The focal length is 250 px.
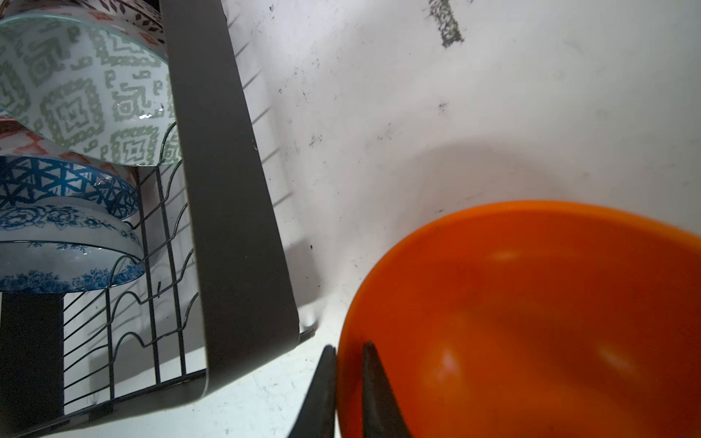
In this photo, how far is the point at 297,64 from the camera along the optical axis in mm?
187

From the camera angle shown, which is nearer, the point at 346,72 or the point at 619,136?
the point at 619,136

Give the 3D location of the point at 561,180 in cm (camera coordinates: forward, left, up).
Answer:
(10.5, -9.1, 1.4)

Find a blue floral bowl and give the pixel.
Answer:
(57,246)

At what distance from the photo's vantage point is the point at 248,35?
22.1cm

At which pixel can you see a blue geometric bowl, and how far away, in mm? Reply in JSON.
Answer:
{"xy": [57, 181], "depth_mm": 259}

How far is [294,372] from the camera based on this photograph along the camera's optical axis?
0.542ft

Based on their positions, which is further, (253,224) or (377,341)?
(253,224)

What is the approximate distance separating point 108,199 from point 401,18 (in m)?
0.341

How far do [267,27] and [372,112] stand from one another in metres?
0.135

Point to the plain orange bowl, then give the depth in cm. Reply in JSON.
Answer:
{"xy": [531, 322], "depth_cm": 9.4}

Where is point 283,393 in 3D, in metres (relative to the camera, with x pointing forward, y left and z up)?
(0.168, 0.045, -0.114)

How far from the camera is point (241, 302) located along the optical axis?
109mm

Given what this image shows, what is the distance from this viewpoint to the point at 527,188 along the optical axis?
0.364 ft

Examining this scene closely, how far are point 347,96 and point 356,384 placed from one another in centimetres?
15.0

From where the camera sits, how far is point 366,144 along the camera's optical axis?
153 millimetres

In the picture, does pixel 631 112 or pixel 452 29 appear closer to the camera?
pixel 631 112

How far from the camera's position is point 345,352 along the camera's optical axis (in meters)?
0.080

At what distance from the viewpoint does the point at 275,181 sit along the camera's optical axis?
0.616 ft

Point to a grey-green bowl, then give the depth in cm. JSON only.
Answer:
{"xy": [76, 95], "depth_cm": 19.6}

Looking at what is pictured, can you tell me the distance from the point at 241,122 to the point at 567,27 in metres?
0.176
